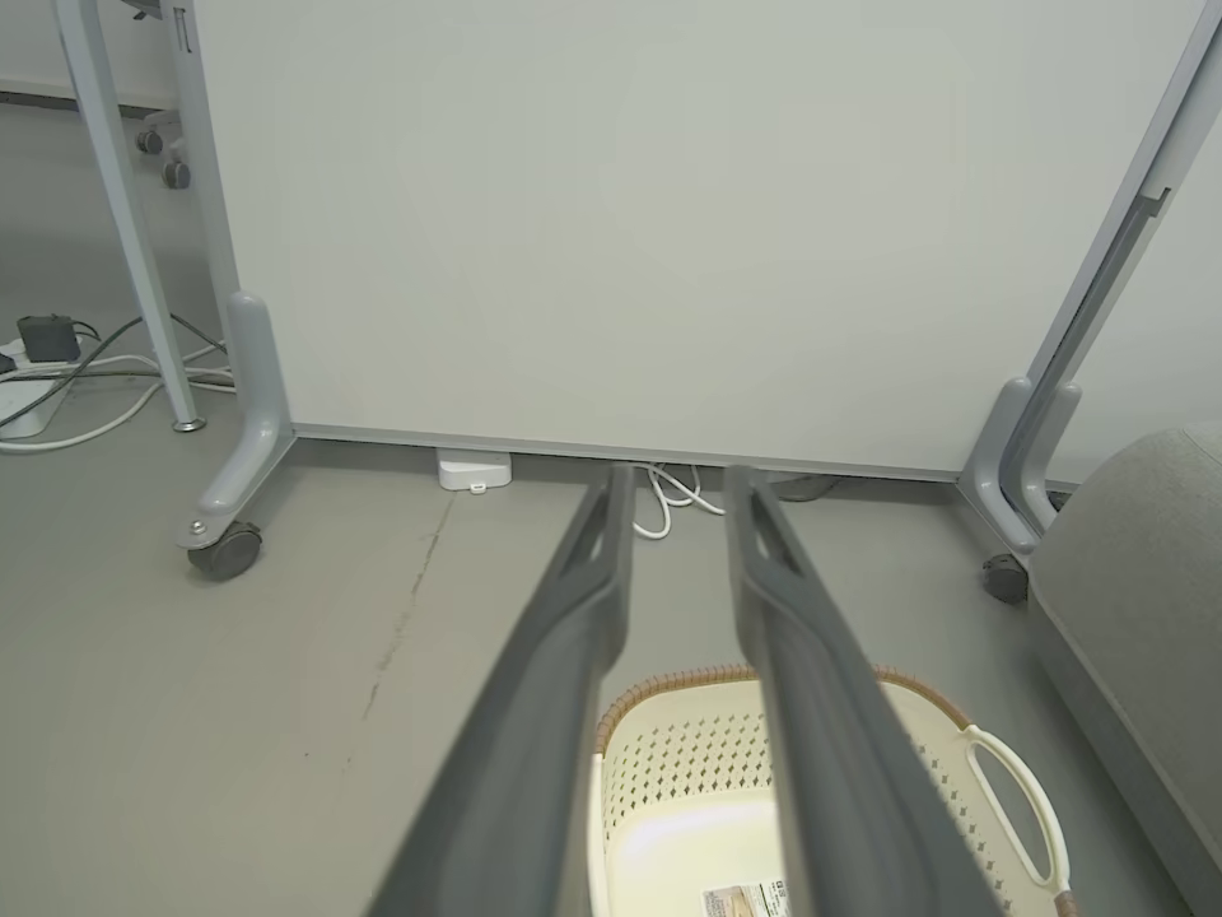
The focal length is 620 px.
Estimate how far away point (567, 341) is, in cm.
73.2
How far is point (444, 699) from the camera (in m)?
0.57
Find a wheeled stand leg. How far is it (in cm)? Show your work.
Position in the image: (219, 539)
Edge pixels: (216, 578), (270, 324)
Span in pixels = √((270 - 216)² + (578 - 324)²) = 260 px
True span ≈ 28.0 cm
Distance from the camera = focal length · true span / span in pixels = 620 · 28.0 / 260 = 66.8 cm
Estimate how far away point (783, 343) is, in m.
0.76
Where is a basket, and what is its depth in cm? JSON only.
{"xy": [682, 800], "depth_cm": 50.7}
